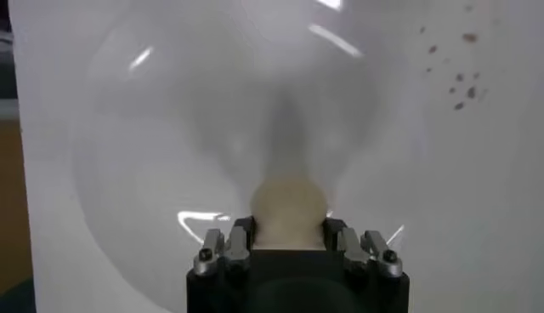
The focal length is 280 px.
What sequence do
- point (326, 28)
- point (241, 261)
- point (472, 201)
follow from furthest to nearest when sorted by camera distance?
point (472, 201)
point (326, 28)
point (241, 261)

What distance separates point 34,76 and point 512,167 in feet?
1.605

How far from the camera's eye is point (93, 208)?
0.253 metres

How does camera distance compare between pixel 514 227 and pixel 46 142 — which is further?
pixel 514 227

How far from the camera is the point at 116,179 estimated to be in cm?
26.2

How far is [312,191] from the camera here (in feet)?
0.754

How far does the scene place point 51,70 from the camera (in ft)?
0.868

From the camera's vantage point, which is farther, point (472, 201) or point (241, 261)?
point (472, 201)

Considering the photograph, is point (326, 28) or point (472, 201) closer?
point (326, 28)

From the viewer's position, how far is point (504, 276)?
0.989ft

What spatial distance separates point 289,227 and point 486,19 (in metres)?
0.294

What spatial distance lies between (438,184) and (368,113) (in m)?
0.106

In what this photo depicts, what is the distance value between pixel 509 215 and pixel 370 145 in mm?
174

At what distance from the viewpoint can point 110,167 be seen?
259 millimetres

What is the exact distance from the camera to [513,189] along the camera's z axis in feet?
0.978

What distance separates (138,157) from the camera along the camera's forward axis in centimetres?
26.5

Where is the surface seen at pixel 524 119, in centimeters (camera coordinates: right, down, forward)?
(26.3, -4.3, 29.5)

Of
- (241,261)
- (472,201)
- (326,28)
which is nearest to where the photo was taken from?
(241,261)

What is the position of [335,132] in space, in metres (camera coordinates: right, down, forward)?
(0.059, -0.027, 0.278)

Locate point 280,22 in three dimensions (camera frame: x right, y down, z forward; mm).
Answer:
(5, -129, 263)

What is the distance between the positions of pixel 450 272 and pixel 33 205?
422mm

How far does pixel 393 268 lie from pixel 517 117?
0.264 metres

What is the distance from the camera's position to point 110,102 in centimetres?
25.3
